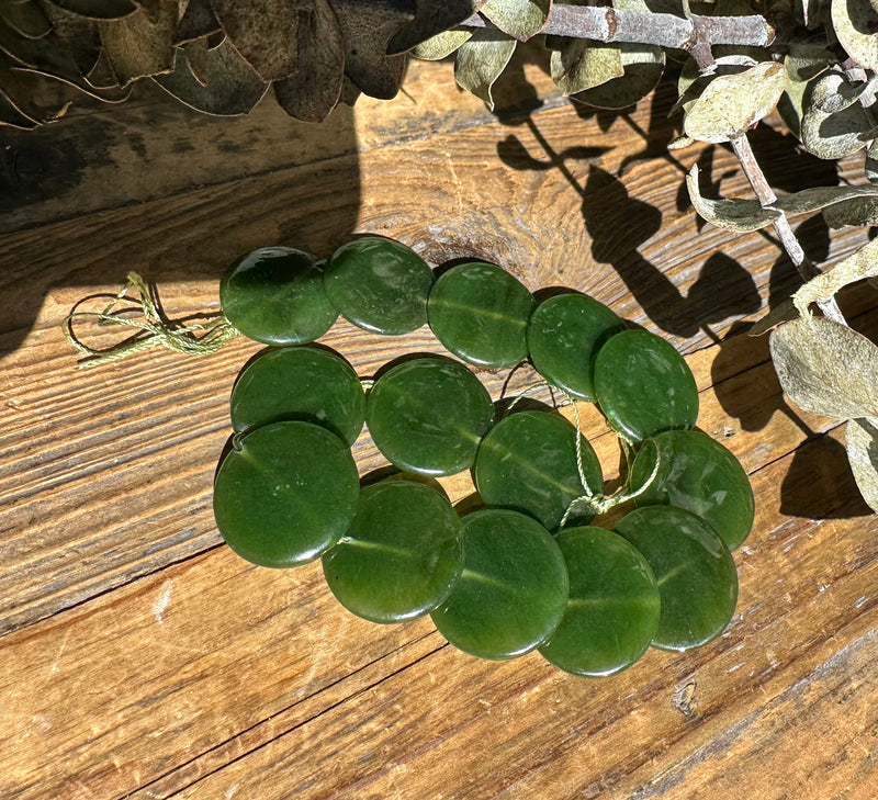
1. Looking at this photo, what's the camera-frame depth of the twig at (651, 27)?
26.6 centimeters
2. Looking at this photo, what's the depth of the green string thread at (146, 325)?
28.8 centimeters
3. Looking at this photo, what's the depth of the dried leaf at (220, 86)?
25.9 centimeters
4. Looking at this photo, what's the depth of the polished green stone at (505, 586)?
27.7 centimeters
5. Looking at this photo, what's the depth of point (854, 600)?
31.5 centimeters
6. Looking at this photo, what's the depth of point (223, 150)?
30.2 centimeters
